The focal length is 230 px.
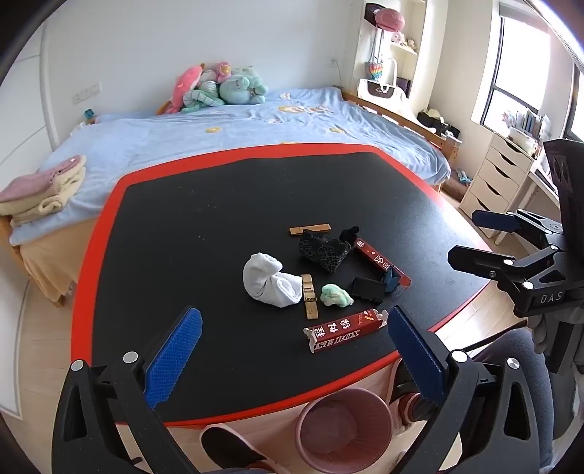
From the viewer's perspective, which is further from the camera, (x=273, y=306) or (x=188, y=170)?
(x=188, y=170)

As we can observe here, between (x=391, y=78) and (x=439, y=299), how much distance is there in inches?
75.05

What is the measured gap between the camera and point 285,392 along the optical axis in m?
0.175

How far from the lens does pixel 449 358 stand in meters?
0.062

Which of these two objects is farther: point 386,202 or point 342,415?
point 342,415

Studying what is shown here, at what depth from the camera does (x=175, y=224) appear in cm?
31.0

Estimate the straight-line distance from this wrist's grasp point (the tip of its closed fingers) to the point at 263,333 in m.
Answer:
0.105

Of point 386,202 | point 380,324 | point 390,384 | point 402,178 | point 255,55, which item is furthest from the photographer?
point 255,55

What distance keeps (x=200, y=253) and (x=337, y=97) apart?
156.2 centimetres

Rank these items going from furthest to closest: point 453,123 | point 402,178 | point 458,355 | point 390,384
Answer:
point 453,123
point 390,384
point 402,178
point 458,355

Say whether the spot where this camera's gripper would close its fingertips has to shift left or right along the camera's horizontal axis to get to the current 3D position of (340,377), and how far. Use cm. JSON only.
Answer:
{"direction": "right", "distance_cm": 4.5}

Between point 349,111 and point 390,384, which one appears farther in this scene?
point 349,111

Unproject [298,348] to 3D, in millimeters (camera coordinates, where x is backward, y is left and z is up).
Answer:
(-208, -3, -101)

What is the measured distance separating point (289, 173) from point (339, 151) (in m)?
0.192

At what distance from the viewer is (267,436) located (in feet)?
1.475

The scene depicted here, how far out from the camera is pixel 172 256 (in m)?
0.269

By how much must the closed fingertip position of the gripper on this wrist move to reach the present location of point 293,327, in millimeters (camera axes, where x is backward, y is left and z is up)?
(-92, 1, -49)

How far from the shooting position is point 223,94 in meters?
1.047

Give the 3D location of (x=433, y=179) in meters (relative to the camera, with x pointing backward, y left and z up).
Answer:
(-0.807, -0.598, 0.289)

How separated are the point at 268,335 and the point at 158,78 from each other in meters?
1.649

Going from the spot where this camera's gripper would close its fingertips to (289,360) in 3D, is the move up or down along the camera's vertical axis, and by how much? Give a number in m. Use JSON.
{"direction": "down", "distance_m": 0.075}

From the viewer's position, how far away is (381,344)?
214mm

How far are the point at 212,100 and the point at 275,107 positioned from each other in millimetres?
370

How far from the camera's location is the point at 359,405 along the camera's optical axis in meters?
0.436

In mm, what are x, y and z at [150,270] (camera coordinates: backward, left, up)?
(-249, 188, -31)

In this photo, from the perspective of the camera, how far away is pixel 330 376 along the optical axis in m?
0.189

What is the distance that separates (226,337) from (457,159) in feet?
7.915
